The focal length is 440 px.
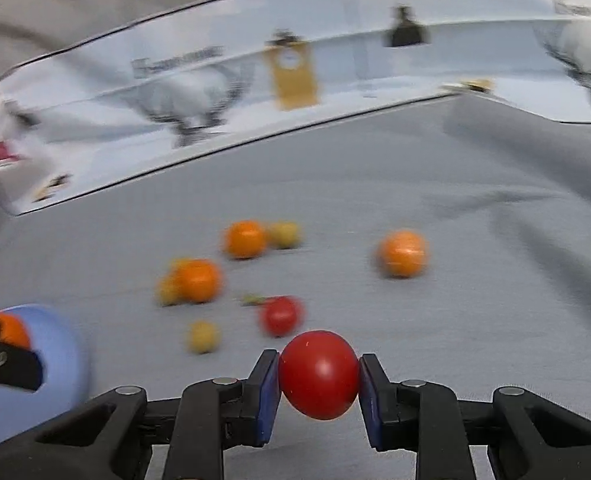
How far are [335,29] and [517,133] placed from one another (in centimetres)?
28.1

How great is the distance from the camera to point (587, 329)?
0.911 ft

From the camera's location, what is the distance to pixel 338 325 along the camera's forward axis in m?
0.33

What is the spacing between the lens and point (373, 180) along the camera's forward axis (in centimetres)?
45.9

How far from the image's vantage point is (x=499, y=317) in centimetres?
30.9

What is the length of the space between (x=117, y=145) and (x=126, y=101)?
0.225 feet

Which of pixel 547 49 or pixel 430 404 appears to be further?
pixel 547 49

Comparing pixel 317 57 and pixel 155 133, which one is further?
pixel 155 133

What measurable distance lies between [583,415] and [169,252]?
0.39m

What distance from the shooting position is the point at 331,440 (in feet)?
0.86

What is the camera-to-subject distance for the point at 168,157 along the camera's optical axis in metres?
0.56

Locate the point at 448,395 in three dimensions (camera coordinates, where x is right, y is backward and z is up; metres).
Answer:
(0.033, -0.089, -0.034)

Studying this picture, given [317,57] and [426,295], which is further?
[317,57]

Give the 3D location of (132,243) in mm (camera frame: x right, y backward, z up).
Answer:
(-175, -454, -3)

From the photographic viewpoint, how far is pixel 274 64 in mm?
589

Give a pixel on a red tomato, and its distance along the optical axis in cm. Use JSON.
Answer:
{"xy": [320, 375], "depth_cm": 12.2}

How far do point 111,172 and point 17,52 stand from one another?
27.6 cm

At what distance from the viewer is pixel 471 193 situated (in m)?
0.42
